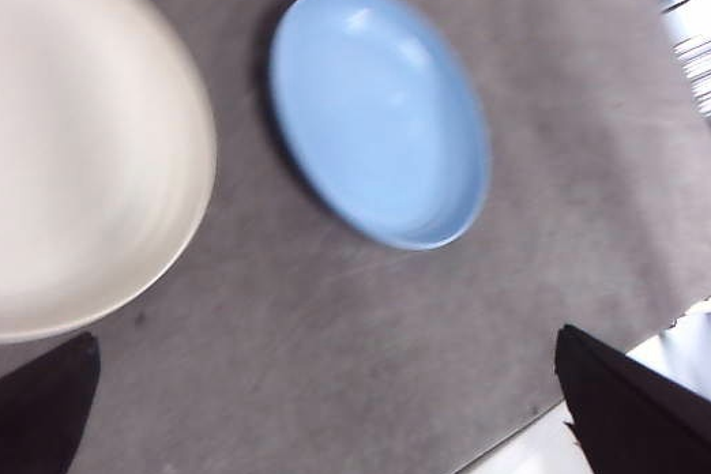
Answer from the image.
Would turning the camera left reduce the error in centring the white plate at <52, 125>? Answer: Yes.
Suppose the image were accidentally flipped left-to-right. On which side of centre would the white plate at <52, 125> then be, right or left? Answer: Right.
